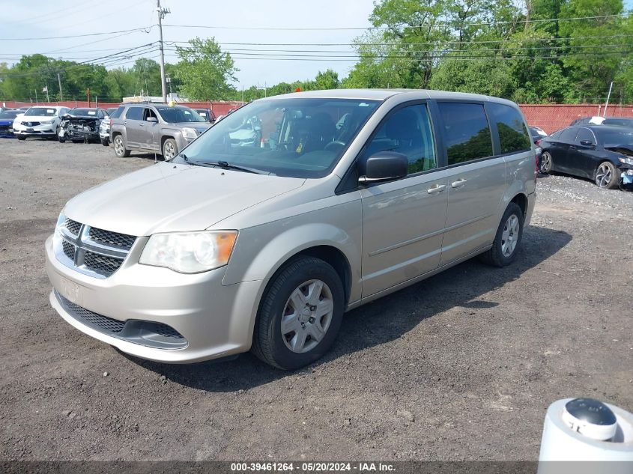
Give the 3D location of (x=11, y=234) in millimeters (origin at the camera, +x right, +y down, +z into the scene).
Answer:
(-4035, -40, 7047)

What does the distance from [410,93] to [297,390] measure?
263 centimetres

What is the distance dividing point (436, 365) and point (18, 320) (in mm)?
3311

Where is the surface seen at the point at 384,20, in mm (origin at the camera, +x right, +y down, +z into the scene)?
(6913, -21953, 54000)

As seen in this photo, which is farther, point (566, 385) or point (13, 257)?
point (13, 257)

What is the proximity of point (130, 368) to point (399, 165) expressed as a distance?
2.32 meters

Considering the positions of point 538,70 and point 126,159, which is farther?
point 538,70

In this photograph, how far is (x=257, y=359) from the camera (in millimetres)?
3762

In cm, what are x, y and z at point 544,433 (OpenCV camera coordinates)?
(80, 69, 187)

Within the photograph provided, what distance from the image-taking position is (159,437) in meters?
2.90

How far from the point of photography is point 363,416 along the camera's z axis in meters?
3.11

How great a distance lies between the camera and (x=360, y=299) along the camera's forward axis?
4.04 metres

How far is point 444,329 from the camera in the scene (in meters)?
4.34

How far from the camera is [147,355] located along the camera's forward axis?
3115 mm

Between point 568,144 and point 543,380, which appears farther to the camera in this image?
point 568,144

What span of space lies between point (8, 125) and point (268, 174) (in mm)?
28991

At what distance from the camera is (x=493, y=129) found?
219 inches

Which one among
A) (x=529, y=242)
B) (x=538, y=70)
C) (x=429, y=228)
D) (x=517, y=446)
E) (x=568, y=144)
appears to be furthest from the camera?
(x=538, y=70)

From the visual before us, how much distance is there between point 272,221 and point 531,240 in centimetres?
530

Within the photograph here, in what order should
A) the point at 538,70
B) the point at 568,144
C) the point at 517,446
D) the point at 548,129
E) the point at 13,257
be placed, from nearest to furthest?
the point at 517,446
the point at 13,257
the point at 568,144
the point at 548,129
the point at 538,70

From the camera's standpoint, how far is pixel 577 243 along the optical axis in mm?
7344

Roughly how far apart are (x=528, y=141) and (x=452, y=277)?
6.39ft

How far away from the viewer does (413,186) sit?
4.26m
